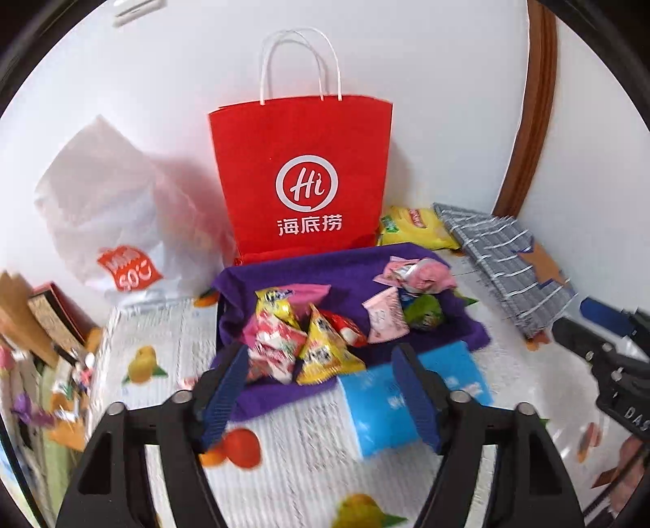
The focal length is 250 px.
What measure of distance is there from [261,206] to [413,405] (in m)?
0.312

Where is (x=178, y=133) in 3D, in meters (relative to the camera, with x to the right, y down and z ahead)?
(-0.223, -0.232, 0.294)

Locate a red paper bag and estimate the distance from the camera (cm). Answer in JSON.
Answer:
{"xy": [300, 178], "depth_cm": 31.1}

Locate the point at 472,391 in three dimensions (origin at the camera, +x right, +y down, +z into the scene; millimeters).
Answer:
(158, 114, 207)

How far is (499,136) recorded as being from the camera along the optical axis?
1.343 ft

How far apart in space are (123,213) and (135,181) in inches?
1.65

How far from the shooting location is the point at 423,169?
455 mm

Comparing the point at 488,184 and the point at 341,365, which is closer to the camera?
the point at 341,365

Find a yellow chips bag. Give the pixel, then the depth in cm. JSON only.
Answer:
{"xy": [418, 227], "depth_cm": 45.2}

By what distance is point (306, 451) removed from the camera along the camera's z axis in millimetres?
225

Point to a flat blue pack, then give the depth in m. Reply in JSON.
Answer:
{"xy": [377, 410], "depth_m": 0.204}

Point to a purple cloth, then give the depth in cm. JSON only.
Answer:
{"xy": [336, 272], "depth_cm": 41.0}

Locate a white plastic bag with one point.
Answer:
(109, 211)

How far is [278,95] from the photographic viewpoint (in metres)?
0.298

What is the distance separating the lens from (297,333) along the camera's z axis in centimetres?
27.3

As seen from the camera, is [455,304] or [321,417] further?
[455,304]

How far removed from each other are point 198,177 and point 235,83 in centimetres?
17.0

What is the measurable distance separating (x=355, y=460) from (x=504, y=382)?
23.2cm

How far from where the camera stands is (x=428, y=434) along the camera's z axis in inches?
2.62

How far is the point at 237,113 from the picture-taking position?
22.8cm

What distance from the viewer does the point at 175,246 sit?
295 millimetres

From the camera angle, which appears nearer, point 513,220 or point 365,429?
point 365,429
